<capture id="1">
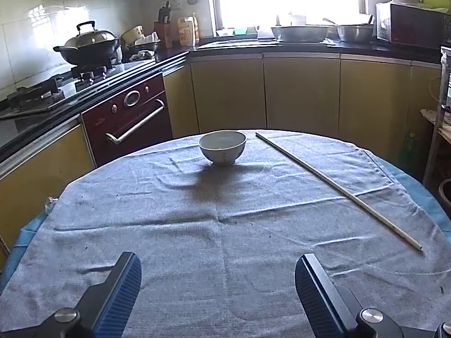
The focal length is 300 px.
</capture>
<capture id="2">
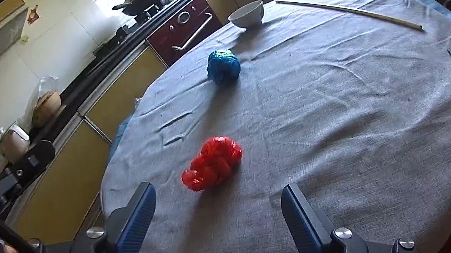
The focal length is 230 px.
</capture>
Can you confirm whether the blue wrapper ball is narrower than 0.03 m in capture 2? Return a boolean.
False
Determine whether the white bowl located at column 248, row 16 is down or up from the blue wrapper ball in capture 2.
Up.
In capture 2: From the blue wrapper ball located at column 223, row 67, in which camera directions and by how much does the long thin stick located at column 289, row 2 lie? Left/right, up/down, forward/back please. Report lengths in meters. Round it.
Right 0.22 m, up 0.28 m, forward 0.21 m.
